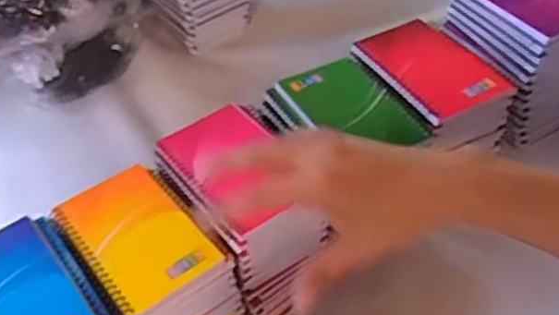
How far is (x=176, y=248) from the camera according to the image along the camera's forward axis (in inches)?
18.89

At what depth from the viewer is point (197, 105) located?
0.737 meters

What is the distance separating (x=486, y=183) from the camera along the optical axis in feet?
1.158

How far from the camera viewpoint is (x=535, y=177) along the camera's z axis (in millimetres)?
359

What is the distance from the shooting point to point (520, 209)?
34.9 centimetres

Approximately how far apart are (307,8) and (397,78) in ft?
1.273

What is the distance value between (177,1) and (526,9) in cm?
39.4

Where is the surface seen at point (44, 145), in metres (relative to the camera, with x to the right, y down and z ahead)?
(-0.260, -0.013, 0.710)

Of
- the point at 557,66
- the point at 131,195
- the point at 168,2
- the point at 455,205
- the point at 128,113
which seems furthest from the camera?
the point at 168,2

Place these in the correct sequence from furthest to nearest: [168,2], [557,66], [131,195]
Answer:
[168,2] → [557,66] → [131,195]

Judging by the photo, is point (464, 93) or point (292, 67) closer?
point (464, 93)

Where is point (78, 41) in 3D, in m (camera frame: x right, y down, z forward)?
(-0.237, -0.137, 0.753)

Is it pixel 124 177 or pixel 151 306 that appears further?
pixel 124 177

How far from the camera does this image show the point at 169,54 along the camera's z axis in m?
0.819

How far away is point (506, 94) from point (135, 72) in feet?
1.449

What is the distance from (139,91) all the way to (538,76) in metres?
0.437

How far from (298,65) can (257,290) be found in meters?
0.370

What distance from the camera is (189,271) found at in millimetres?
466

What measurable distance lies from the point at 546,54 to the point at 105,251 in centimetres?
43.0

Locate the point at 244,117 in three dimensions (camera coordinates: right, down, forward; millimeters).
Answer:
(-30, -34, 554)

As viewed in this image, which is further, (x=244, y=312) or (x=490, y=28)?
(x=490, y=28)

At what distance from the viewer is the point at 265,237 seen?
52.0 cm

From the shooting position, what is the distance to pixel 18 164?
69.7 cm
